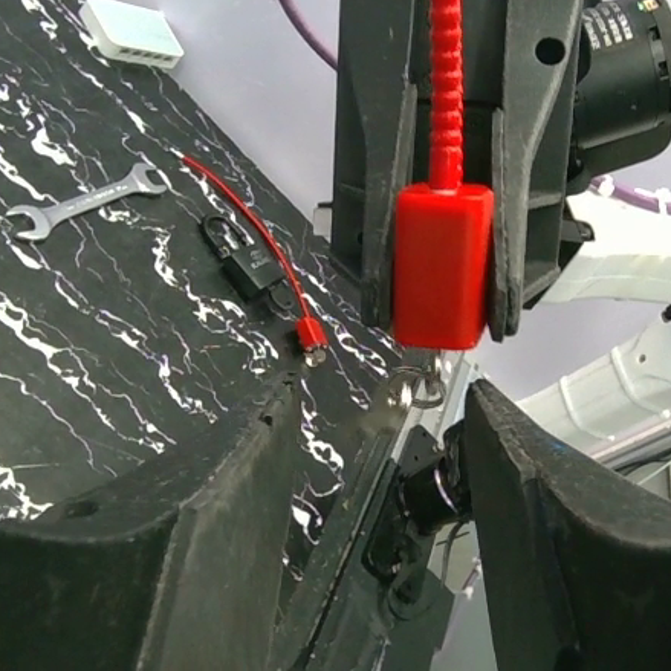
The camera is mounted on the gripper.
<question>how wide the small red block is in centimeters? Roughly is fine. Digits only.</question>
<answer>2</answer>
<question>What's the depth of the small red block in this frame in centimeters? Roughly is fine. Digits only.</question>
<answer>13</answer>
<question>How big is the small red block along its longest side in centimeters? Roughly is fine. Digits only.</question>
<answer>3</answer>
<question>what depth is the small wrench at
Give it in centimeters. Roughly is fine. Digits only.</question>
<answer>55</answer>
